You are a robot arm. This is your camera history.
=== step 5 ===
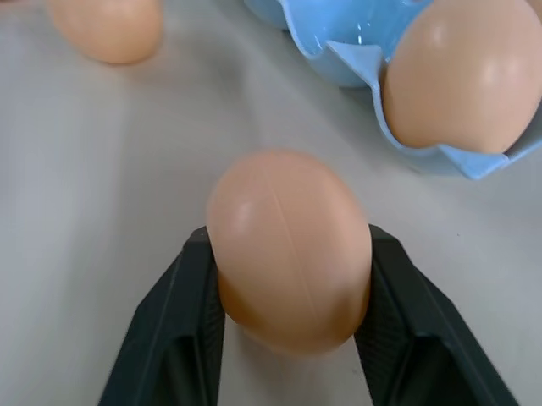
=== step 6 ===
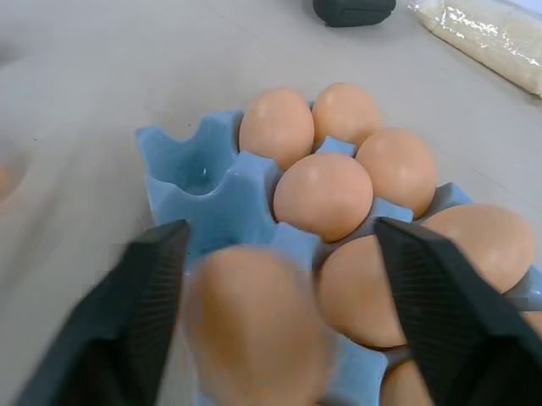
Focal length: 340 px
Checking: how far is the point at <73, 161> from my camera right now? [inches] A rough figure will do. 8 in.
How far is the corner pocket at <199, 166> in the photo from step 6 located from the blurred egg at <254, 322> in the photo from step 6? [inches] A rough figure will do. 4 in.
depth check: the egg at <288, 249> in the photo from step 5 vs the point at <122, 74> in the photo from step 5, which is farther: The point at <122, 74> in the photo from step 5.
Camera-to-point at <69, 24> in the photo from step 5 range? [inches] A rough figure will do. 5 in.
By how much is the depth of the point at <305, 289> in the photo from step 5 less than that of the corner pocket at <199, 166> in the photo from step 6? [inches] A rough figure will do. 5 in.
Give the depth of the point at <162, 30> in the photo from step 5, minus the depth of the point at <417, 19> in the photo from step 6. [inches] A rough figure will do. -9 in.
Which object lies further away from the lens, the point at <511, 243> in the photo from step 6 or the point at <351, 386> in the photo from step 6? The point at <511, 243> in the photo from step 6.
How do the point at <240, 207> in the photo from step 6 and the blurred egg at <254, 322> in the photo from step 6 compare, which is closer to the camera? The blurred egg at <254, 322> in the photo from step 6.
